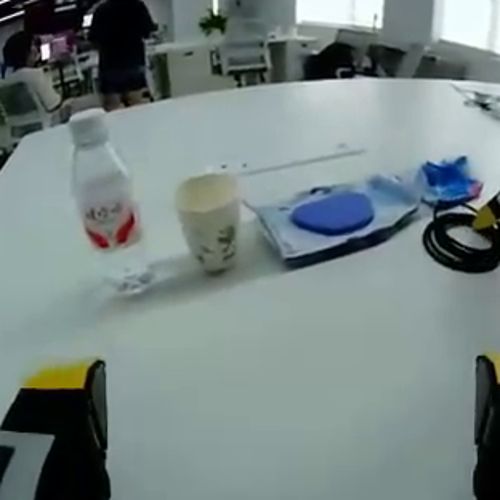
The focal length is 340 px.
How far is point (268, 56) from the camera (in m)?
3.152
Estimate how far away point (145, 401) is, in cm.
21.7
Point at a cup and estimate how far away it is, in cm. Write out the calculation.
Position in the image: (205, 199)
Endpoints: (203, 175), (218, 271)
Size in pixels = √((218 − 203)² + (271 − 175)²) = 97 px
True size ≈ 10.0 cm
Distance = focal length × true size / size in pixels = 340 × 10.0 / 97 = 35.1 cm
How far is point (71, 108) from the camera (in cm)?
203.8
